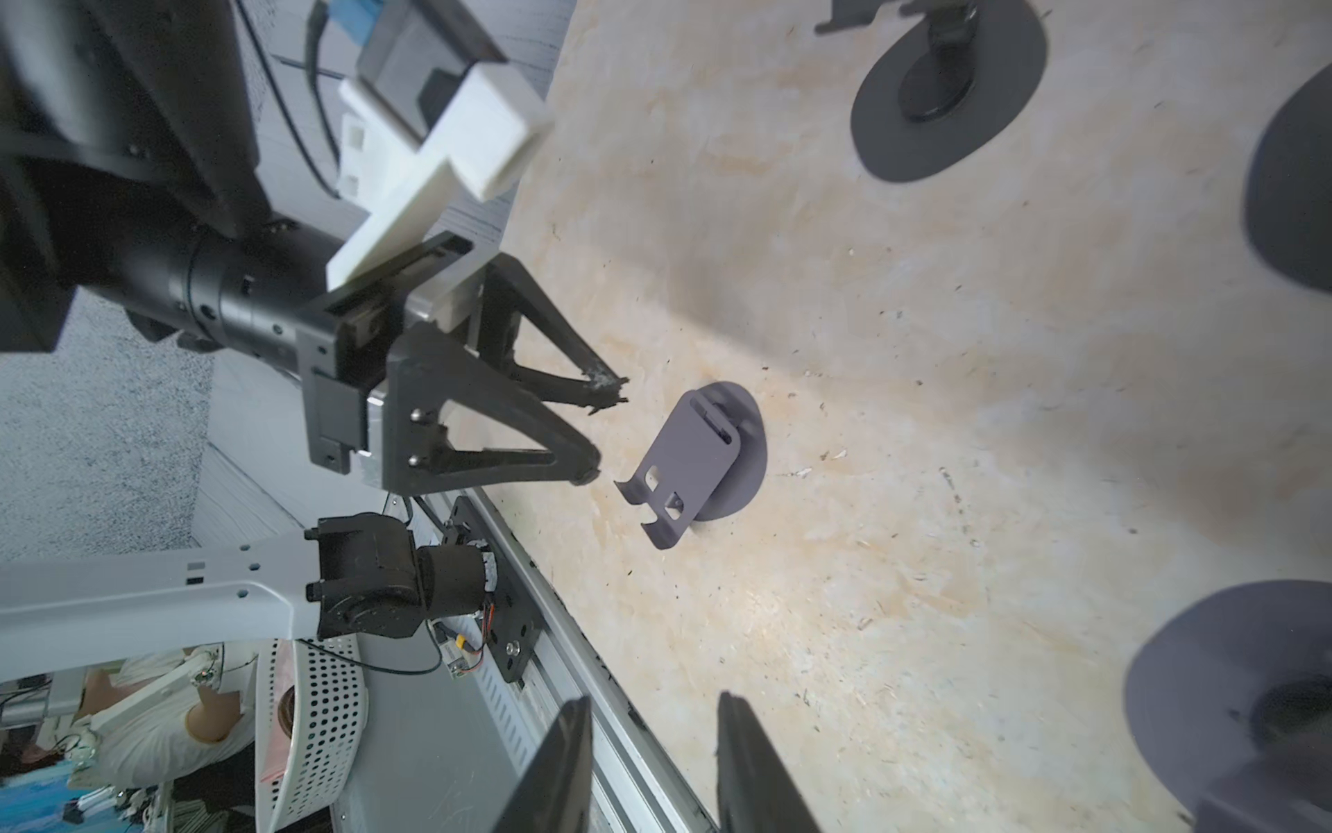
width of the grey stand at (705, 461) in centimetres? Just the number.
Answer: 6.9
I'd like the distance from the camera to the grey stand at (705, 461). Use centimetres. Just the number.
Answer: 28.1
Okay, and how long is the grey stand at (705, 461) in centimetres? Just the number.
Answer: 10.0
